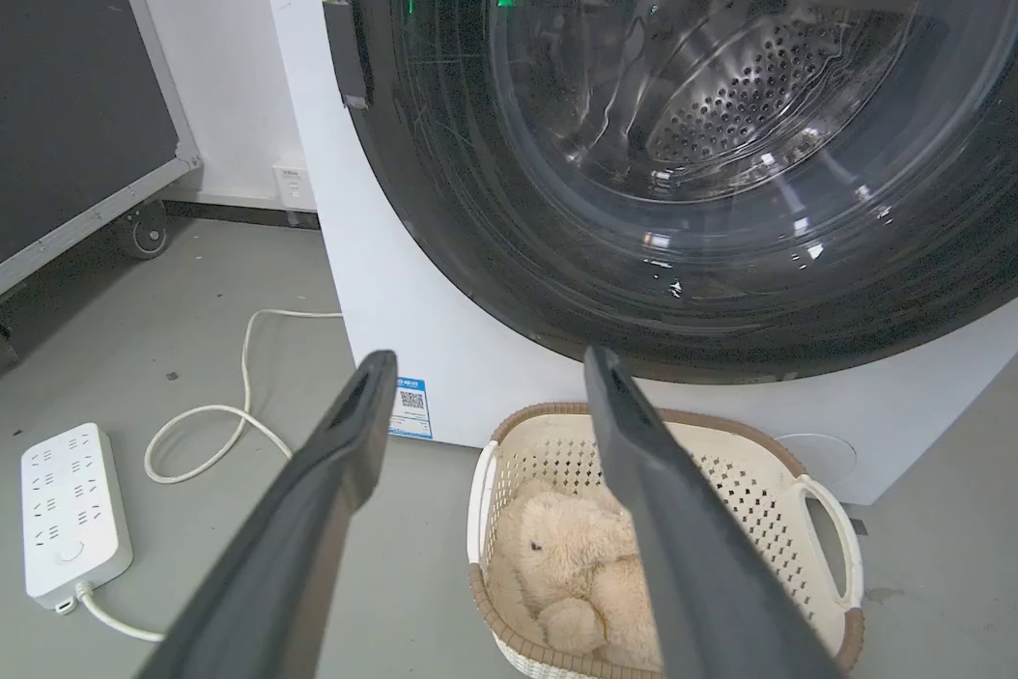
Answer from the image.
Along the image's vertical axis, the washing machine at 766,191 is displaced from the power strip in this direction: up.
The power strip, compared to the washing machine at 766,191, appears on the left side in the image.
